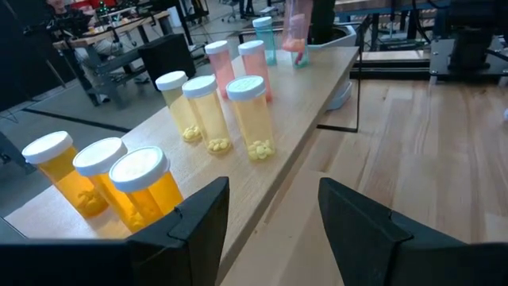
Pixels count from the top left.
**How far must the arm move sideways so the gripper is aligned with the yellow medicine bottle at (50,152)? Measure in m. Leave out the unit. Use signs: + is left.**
+0.137

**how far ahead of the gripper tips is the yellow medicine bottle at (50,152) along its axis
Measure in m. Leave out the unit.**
0.049

